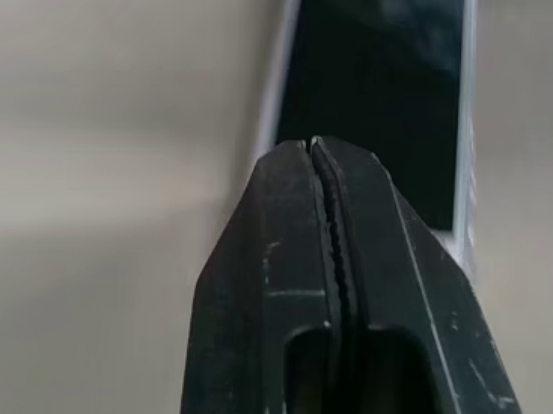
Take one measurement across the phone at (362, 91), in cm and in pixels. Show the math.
Actual size ~ 6.0 cm
Opposite edges: (264, 91), (472, 92)
Size in the image = sqrt((472 - 264)**2 + (92 - 91)**2) = 208 px
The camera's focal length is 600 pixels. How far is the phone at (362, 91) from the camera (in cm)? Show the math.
Depth = focal length * actual size / size in the image = 600 * 6.0 / 208 = 17.3 cm
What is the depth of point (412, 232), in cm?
6.9
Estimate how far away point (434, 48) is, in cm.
17.6
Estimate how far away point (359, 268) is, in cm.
6.4
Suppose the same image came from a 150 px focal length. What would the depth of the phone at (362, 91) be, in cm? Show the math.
Depth = focal length * actual size / size in the image = 150 * 6.0 / 208 = 4.3 cm
